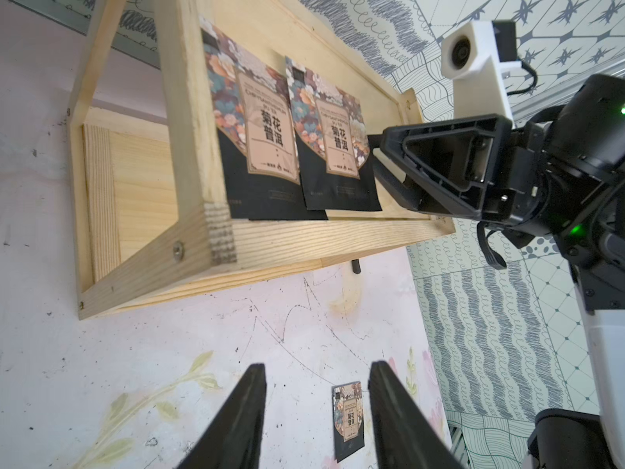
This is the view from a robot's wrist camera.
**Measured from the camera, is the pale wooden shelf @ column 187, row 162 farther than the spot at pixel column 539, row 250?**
no

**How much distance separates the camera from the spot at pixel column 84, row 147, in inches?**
9.5in

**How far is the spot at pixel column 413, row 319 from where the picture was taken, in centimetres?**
68.5cm

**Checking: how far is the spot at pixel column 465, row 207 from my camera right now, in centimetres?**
17.9cm

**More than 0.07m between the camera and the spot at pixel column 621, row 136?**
yes

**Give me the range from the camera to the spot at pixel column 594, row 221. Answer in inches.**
8.1in

